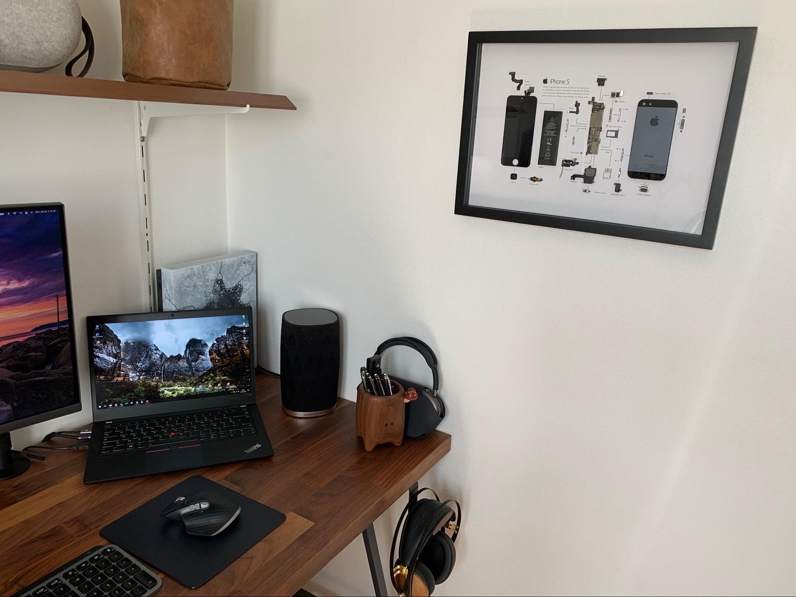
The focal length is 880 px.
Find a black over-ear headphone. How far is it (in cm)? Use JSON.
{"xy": [427, 397], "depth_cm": 162.0}
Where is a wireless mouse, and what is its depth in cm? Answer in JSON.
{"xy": [203, 512], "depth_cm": 136.2}
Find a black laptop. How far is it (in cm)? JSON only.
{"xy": [172, 393], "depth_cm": 164.4}
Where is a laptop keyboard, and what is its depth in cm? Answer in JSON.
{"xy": [177, 429], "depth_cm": 159.1}
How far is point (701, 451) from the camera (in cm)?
146.8
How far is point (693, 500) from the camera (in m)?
1.491
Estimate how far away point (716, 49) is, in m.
1.331
